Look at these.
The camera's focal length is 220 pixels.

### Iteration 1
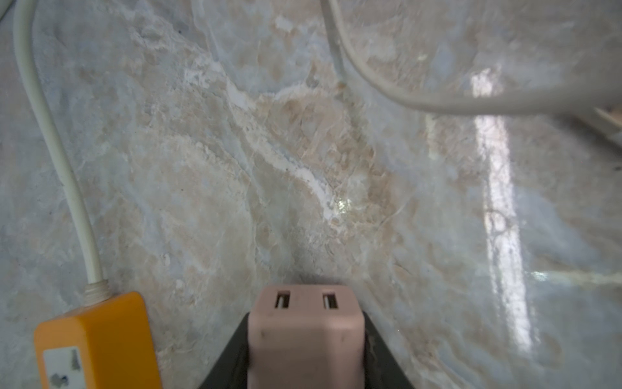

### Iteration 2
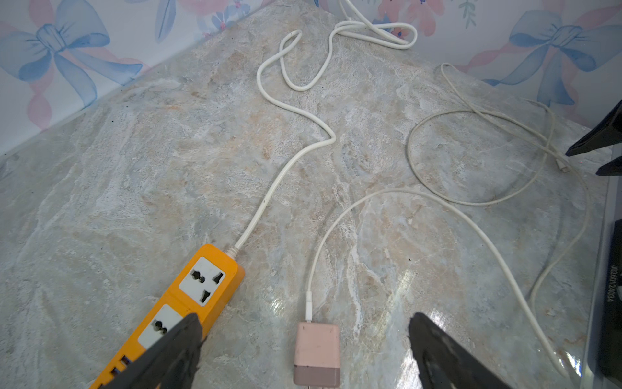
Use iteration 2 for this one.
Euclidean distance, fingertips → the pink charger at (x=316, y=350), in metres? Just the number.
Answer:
0.133
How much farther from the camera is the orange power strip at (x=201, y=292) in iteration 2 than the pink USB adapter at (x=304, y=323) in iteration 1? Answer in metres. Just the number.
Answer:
0.142
